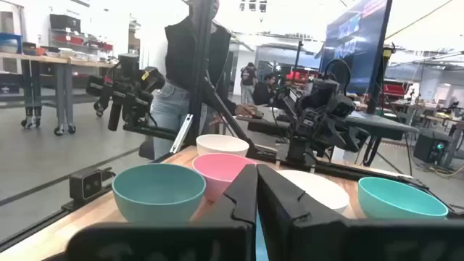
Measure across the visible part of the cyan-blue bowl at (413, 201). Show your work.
Real size ~ 15.1 cm
Edge pixels: (358, 196), (438, 200)
Size in pixels = sqrt((438 - 358)**2 + (200 - 196)**2) = 80 px
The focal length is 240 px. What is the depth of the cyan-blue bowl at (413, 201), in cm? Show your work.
Distance = focal length * real size / size in pixels = 240 * 15.1 / 80 = 45.3 cm
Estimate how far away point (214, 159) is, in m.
0.563
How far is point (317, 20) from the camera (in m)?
3.810
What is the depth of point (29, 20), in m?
3.407
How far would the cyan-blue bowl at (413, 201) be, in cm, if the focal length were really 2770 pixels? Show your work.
Distance = focal length * real size / size in pixels = 2770 * 15.1 / 80 = 522.8 cm
